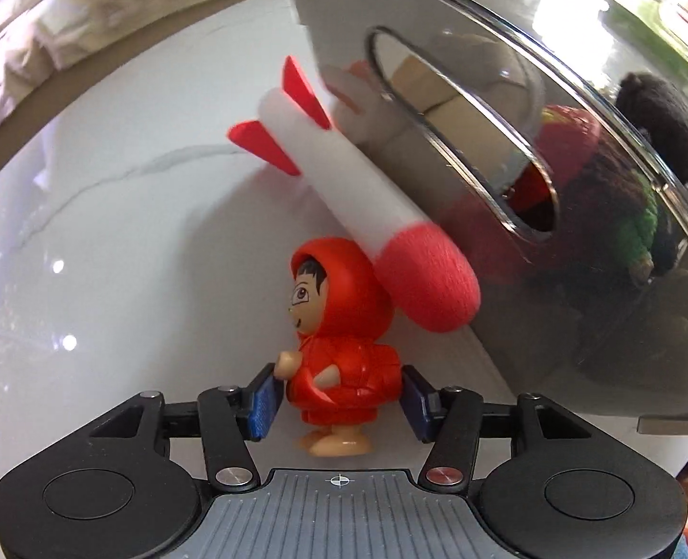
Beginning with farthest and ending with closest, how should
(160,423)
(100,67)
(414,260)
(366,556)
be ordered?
1. (100,67)
2. (414,260)
3. (160,423)
4. (366,556)

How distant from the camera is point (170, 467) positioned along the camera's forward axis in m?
0.06

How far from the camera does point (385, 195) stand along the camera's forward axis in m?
0.13

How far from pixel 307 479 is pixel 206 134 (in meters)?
0.23

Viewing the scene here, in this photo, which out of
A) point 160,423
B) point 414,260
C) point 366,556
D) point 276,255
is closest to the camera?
point 366,556

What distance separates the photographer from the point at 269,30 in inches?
10.18

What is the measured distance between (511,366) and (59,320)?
270 mm

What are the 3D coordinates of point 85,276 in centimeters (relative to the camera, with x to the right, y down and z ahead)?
(-17.2, -0.3, 19.3)

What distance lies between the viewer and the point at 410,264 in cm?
11.4

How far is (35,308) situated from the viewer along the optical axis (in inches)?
7.52

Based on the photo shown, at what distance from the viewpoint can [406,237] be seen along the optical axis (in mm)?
116

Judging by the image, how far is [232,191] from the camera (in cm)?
20.0

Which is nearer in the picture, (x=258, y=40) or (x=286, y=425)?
(x=286, y=425)

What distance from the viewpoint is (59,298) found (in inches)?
7.51

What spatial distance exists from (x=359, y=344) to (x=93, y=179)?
246mm

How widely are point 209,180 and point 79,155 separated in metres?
0.16

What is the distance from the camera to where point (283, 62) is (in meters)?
0.24

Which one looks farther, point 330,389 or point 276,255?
point 276,255

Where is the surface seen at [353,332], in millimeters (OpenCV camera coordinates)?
(3, 19, 127)

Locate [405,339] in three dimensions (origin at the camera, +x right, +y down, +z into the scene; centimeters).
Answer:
(2.9, 2.8, 16.5)

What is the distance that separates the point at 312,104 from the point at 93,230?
6.89 inches

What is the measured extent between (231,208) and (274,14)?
0.23 meters

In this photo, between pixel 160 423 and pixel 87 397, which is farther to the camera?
pixel 87 397
